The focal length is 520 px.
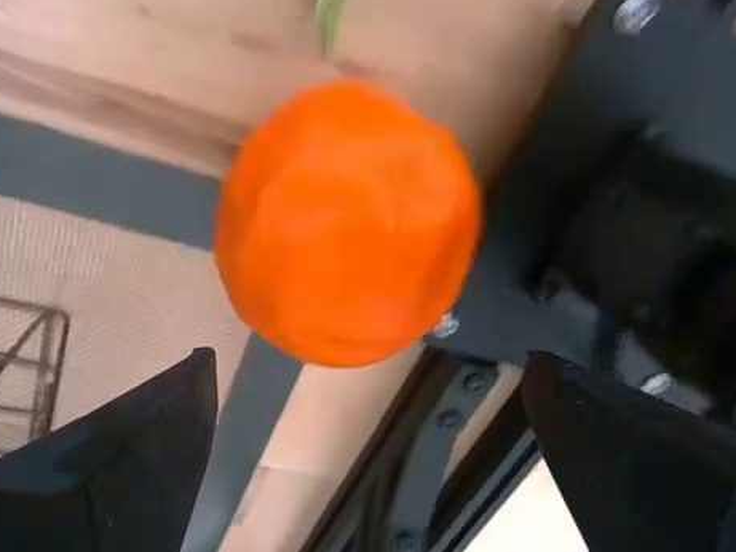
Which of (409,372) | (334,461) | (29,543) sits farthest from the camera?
(334,461)

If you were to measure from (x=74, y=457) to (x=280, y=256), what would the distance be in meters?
0.067

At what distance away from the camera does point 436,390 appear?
0.207 meters

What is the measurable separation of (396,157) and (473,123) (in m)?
0.069

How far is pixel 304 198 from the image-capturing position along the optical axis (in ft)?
0.382

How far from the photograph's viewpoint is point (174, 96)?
0.151 m

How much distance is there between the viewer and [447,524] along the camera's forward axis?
26.0 cm

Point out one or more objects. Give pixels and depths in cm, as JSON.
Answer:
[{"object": "small round orange toy tomato", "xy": [350, 222], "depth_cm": 11.8}]

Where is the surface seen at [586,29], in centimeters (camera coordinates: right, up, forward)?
(6.0, 6.7, 14.6)

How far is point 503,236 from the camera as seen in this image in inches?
6.78

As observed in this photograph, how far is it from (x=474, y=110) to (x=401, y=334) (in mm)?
85

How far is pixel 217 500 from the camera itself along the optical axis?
24.3cm

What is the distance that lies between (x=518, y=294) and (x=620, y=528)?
109 mm

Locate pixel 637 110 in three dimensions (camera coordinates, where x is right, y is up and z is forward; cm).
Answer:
(7.9, 4.8, 15.7)

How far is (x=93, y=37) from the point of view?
0.138 metres

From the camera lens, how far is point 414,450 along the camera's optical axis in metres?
0.208

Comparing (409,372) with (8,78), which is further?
(409,372)

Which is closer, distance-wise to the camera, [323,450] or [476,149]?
[476,149]
